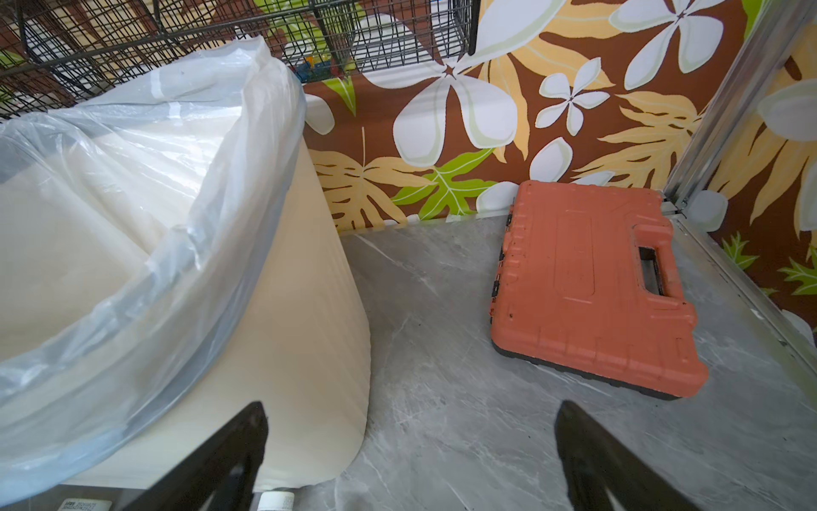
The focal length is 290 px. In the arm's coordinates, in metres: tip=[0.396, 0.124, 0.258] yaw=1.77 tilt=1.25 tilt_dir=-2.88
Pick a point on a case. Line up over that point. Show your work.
Case: pixel (588, 283)
Where the gripper would land: (456, 510)
Gap right in the image ≈ 0.175 m
Gap up in the image ≈ 0.180 m
Image right, in the arm's axes = (cos(yaw), sin(yaw)) = (cos(1.77), sin(1.77)) = (-0.198, 0.980)
Image up, in the arm's axes = (-sin(yaw), cos(yaw)) = (-0.980, -0.198)
Move = gap right · image right + gap up · image up = 0.175 · (-0.198, 0.980) + 0.180 · (-0.980, -0.198) = (-0.211, 0.136) m
Target = tip + move = (0.396, 0.124) + (-0.211, 0.136) = (0.185, 0.260) m
Length of the move = √((-0.211)² + 0.136²) = 0.251 m
Lined up to begin with (within 0.02 m)? 0.251 ≥ 0.02, so no
